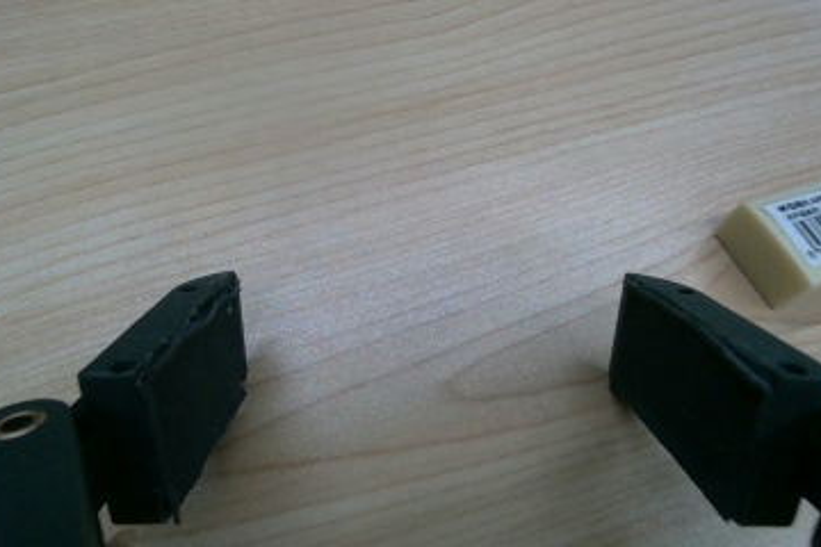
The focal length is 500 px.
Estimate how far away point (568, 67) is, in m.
0.15
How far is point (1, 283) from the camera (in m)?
0.11
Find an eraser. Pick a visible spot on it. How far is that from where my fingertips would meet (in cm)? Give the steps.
Where the fingertips would meet: at (423, 306), depth: about 11.4 cm
Eraser: at (792, 233), depth: about 10.5 cm
Ahead = object depth - fingertip depth = 10.5 - 11.4 = -0.9 cm
Right of the fingertips: about 7.8 cm
Down from the fingertips: about -1.6 cm
Total distance = sqrt(ahead^2 + right^2 + down^2) = sqrt((-0.9)^2 + 7.8^2 + (-1.6)^2) = 8.0 cm
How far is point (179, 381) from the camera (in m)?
0.07
